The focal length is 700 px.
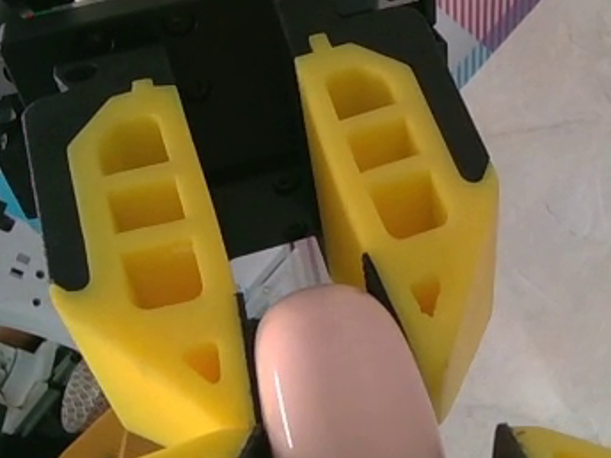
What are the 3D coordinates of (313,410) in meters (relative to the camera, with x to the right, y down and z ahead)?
(0.001, 0.021, 0.081)

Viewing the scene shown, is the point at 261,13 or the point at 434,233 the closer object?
the point at 434,233

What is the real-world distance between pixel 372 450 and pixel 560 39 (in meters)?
0.634

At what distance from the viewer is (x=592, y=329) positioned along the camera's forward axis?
46.3cm

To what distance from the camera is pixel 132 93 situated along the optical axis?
0.396 ft

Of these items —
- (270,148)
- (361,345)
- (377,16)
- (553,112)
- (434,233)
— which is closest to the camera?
(361,345)

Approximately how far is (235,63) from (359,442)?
8.7 cm

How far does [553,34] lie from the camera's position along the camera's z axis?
64.5cm

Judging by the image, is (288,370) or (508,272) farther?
(508,272)

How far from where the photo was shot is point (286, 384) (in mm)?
84

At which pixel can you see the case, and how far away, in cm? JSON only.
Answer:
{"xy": [349, 457], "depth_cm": 7.8}

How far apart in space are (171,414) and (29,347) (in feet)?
5.016

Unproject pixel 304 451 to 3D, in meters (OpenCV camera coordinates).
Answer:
(0.000, 0.025, 0.080)

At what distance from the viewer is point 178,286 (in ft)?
0.355

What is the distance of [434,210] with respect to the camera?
0.366 ft

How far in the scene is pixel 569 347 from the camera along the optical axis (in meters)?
0.472

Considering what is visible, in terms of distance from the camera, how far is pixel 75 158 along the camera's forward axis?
0.113 m

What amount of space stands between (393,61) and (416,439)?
0.067m
